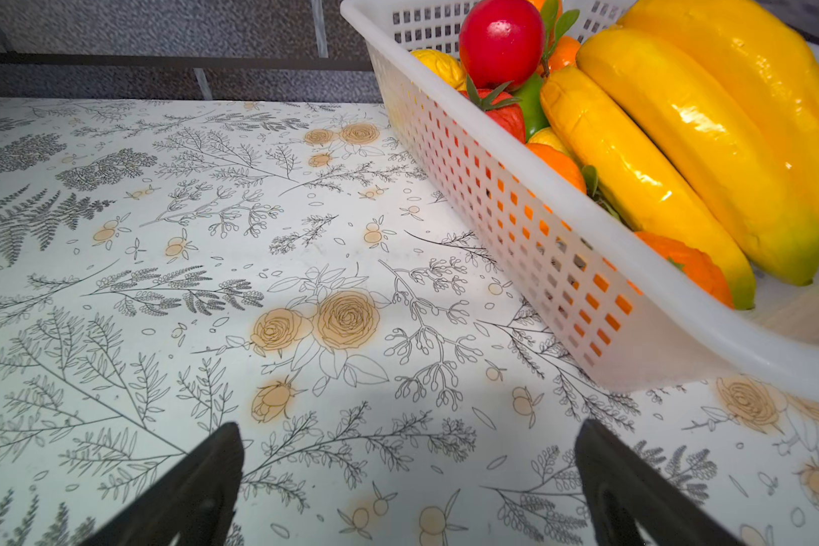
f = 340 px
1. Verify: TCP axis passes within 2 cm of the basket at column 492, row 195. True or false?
False
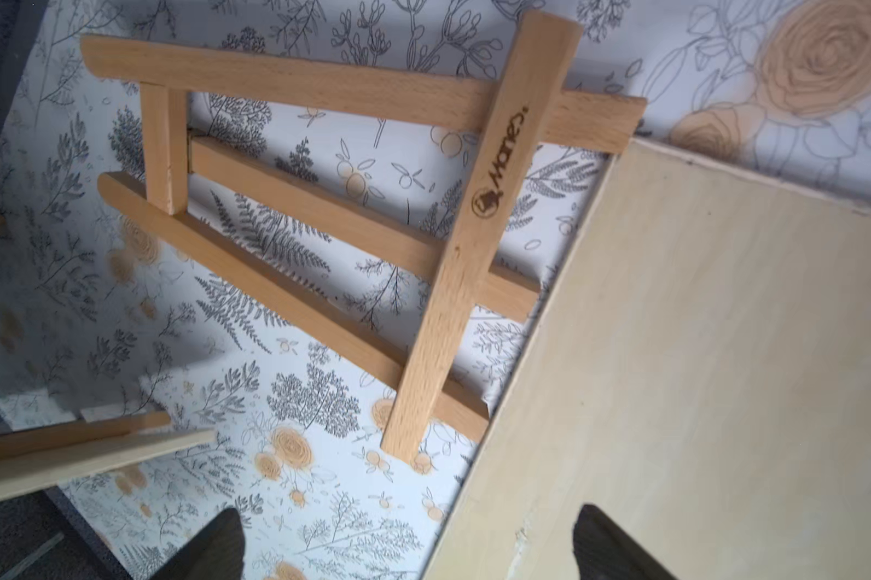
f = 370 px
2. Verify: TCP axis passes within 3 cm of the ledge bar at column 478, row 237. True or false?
False
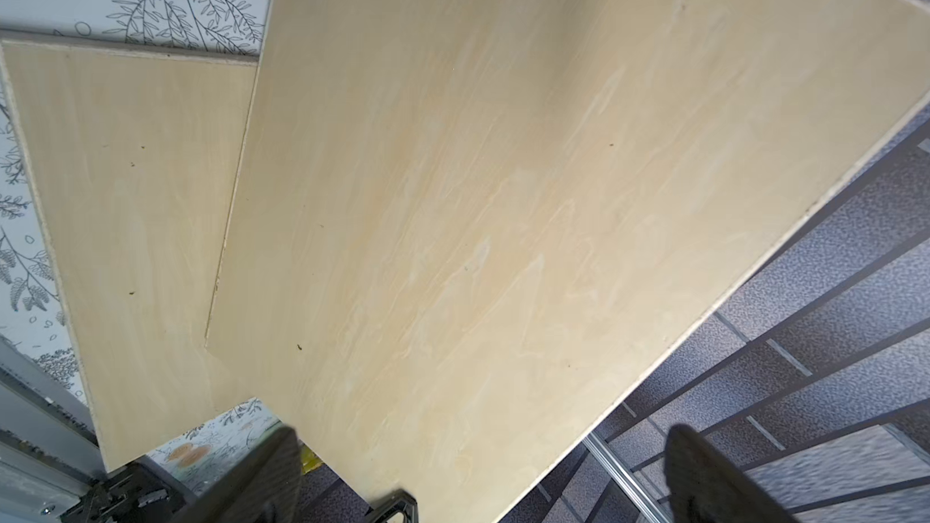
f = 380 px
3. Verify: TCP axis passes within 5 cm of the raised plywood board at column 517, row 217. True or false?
True
